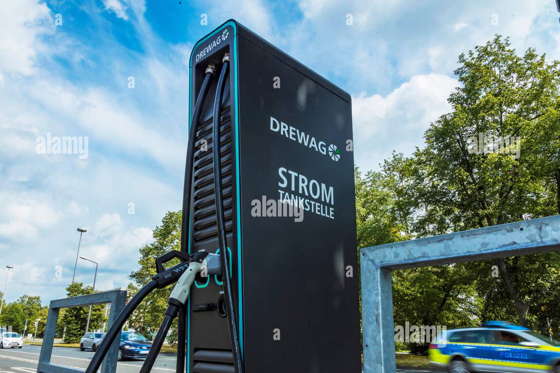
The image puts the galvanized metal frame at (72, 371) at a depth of 12 ft.
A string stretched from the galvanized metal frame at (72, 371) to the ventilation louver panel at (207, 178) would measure 6 ft.
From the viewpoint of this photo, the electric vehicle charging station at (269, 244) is 8 ft away.
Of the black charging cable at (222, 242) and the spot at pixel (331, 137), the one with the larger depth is the spot at pixel (331, 137).
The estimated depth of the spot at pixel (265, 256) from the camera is 8 ft.
